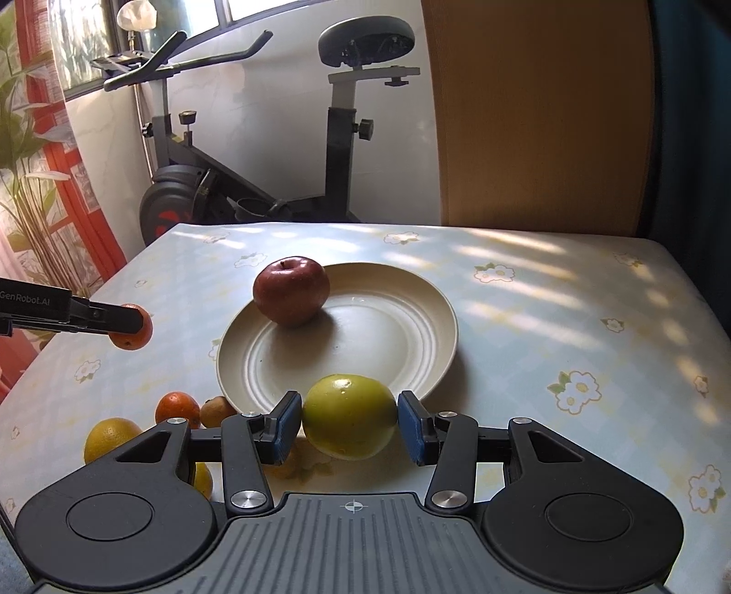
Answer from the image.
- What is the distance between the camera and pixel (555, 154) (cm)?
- 35.6 cm.
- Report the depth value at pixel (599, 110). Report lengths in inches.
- 11.4 in.
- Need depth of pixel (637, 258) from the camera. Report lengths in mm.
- 327 mm.
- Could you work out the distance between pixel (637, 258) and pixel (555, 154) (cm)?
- 17.8 cm.
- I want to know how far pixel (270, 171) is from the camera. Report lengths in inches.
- 45.1 in.
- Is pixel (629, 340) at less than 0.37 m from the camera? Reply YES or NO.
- YES.
